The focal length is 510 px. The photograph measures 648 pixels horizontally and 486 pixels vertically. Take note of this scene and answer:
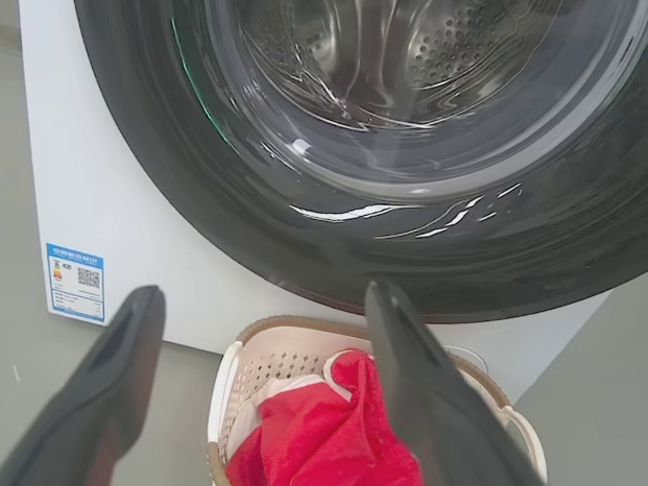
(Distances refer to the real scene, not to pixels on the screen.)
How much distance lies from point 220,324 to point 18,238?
1.134ft

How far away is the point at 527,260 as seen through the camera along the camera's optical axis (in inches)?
18.73

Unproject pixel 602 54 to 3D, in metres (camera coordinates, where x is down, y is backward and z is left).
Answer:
(-0.151, -0.425, -0.222)

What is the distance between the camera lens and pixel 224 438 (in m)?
0.471

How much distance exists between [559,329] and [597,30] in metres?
0.294

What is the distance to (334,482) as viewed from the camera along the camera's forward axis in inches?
18.09

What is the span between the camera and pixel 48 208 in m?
0.531

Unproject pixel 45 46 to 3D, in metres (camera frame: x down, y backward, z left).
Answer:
(-0.178, -0.426, 0.249)

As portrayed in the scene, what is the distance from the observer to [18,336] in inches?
23.02

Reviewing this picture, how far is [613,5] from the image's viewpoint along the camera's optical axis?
405mm

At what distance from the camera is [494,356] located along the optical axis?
597 mm

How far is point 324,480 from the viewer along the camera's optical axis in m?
0.457

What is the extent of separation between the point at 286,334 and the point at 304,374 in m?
0.062

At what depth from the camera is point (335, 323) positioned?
1.911 ft

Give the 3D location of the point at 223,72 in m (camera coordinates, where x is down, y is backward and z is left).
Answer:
(-0.149, -0.433, 0.087)

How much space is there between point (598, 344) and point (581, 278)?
65.8cm

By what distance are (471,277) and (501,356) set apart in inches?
6.26
